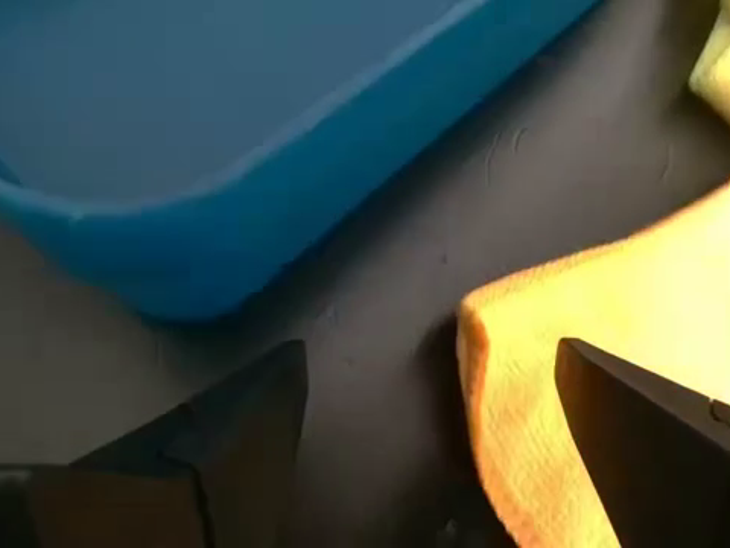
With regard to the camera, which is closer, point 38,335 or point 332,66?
point 38,335

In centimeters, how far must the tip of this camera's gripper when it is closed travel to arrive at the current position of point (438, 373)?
0.9

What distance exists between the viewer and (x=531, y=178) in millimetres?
144

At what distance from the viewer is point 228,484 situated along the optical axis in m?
0.068

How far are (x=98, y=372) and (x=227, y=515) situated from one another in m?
0.050

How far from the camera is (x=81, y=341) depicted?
0.103 m

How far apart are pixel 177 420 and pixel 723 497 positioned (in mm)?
72

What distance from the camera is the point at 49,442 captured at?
94 millimetres

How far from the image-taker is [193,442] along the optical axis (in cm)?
6.4

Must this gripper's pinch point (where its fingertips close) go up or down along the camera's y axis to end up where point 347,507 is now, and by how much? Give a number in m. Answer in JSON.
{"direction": "down", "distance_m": 0.028}

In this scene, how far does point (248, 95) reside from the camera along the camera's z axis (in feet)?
0.435

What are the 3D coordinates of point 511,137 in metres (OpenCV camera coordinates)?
(0.045, -0.041, 0.148)

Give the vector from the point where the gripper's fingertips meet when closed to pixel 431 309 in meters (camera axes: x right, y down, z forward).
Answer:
(0.001, -0.011, 0.012)

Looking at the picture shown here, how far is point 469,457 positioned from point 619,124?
121mm

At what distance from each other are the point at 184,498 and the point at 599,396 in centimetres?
7.0

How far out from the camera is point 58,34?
12.8 centimetres

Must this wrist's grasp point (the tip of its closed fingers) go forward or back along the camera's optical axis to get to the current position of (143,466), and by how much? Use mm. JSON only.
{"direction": "back", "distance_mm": 52}

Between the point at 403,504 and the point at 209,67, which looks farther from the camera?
the point at 209,67

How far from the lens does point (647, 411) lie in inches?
2.86

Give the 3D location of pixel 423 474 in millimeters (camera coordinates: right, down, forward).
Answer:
(13, 44, 107)

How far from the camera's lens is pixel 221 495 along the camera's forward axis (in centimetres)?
6.5

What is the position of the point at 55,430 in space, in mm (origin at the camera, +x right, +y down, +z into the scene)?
(-59, 30, 95)

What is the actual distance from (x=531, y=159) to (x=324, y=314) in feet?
0.264

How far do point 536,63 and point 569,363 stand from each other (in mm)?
111
